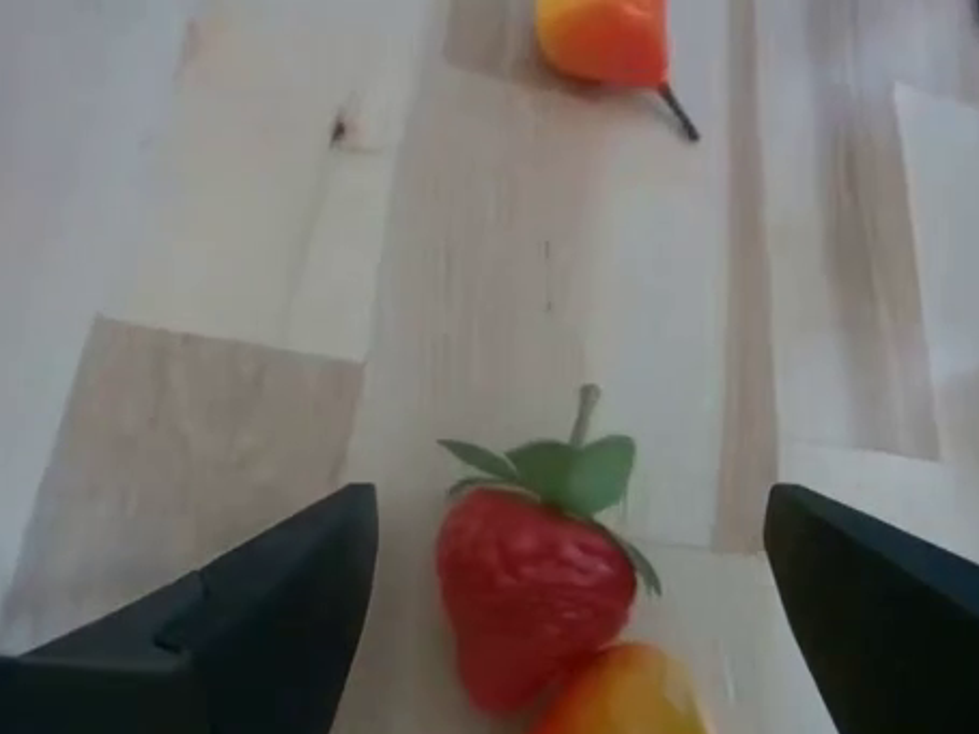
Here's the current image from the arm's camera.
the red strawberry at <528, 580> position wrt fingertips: 0.009 meters to the left / 0.003 meters down / 0.013 meters back
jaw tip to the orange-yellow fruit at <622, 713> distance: 0.029 meters
